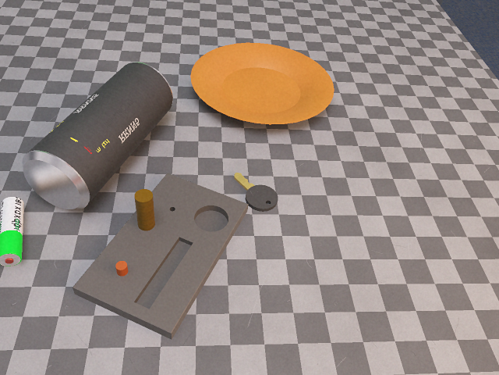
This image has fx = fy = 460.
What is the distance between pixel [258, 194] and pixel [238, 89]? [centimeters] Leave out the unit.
14

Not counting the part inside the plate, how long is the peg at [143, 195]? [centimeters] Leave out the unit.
3

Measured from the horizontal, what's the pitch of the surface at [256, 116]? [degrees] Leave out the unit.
20

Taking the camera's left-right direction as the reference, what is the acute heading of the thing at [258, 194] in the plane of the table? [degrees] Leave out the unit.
31

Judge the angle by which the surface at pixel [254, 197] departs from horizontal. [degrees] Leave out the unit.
0

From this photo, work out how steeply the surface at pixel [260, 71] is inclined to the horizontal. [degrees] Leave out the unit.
1

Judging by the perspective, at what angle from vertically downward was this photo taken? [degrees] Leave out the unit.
44

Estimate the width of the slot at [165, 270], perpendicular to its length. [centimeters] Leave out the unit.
1

